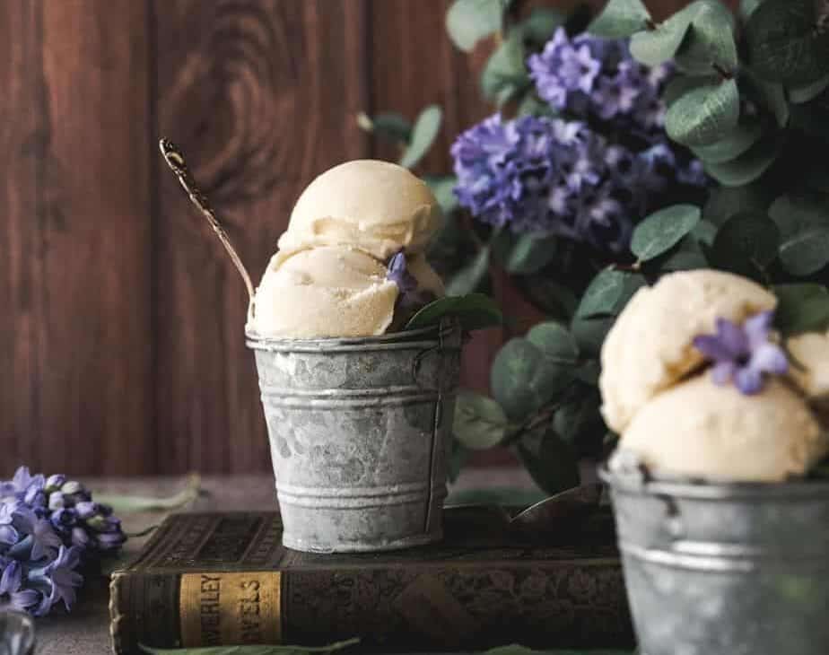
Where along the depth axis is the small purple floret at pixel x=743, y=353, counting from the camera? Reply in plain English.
The small purple floret at pixel x=743, y=353 has a depth from the camera of 47.5 cm.
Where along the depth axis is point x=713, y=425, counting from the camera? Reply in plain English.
Point x=713, y=425 has a depth from the camera of 46.9 cm.
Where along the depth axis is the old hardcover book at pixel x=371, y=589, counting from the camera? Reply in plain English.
The old hardcover book at pixel x=371, y=589 has a depth from the camera of 55.9 cm.
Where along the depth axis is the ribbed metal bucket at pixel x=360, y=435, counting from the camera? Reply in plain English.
The ribbed metal bucket at pixel x=360, y=435 has a depth from the camera of 59.0 cm.
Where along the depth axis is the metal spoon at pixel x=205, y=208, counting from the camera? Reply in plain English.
The metal spoon at pixel x=205, y=208 has a depth from the camera of 60.9 cm.
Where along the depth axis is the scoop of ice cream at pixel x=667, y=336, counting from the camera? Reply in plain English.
The scoop of ice cream at pixel x=667, y=336 has a depth from the camera of 48.3 cm.
